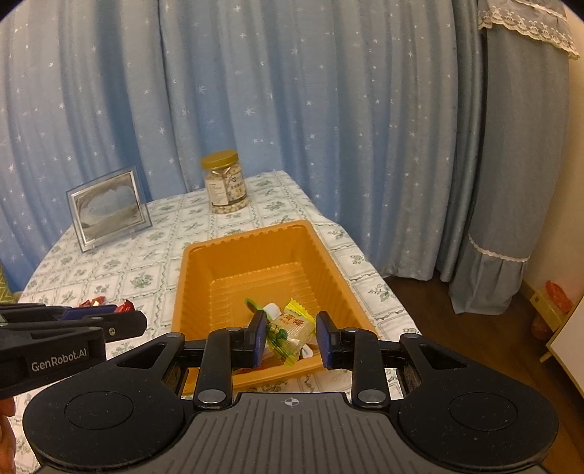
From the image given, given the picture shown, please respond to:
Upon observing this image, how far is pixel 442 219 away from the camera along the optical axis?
1176mm

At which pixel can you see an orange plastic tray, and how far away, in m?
(339, 277), 0.329 m

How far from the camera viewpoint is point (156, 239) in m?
0.595

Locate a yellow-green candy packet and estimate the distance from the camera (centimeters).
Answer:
(292, 328), 13.8 centimeters

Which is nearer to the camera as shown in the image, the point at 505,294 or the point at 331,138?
the point at 331,138

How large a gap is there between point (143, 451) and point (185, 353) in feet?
0.159

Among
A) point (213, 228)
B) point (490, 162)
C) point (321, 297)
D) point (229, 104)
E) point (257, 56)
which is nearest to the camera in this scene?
point (321, 297)

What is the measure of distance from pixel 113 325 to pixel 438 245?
143.9 cm

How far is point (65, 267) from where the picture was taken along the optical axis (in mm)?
540

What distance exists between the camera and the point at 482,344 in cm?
102.7

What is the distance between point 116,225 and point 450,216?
54.07 inches

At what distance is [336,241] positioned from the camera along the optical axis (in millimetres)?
505

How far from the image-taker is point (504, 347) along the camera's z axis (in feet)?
3.206

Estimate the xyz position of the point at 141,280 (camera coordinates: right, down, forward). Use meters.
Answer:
(-0.289, 0.053, 0.472)

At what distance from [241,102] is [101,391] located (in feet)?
2.899

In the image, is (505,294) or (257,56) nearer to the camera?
(257,56)

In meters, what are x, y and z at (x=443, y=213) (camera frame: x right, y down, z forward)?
(0.732, -0.189, 1.158)

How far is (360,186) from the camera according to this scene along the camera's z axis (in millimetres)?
991

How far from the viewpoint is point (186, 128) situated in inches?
29.64
